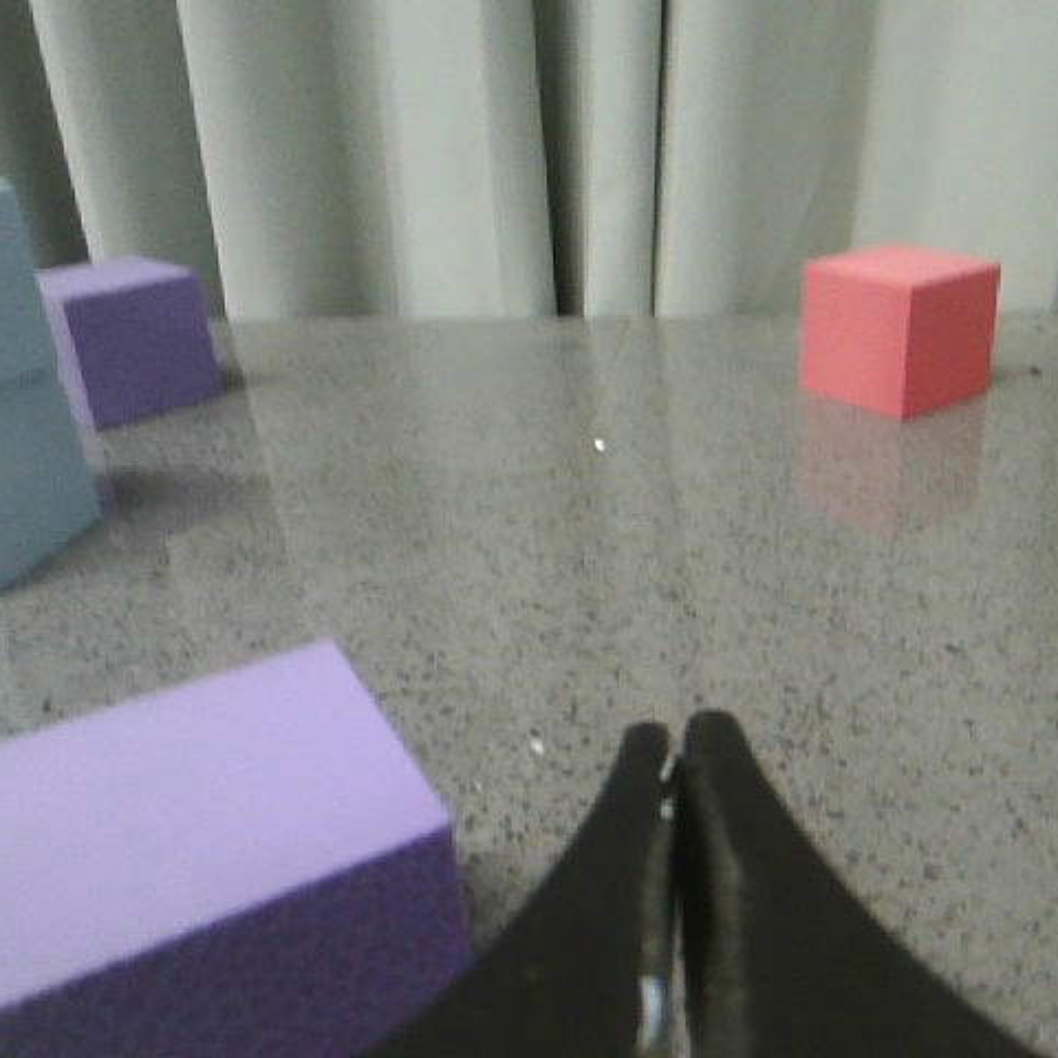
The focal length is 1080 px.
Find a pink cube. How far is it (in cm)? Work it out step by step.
Pixel: (898, 318)
Edge pixels: (803, 322), (992, 340)
Apparent span = √((992 - 803)² + (340 - 322)²) = 190 px
Actual span ≈ 8.3 cm
Distance from the camera = focal length · actual span / apparent span = 1080 · 8.3 / 190 = 47.2 cm
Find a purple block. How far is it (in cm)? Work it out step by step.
Pixel: (128, 325)
Edge pixels: (114, 259), (149, 416)
Apparent span = √((149 - 114)² + (416 - 259)²) = 161 px
Actual span ≈ 7.4 cm
Distance from the camera = focal length · actual span / apparent span = 1080 · 7.4 / 161 = 49.6 cm
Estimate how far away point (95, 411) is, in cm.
46.9
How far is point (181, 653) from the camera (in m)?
0.310
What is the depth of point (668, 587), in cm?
33.7
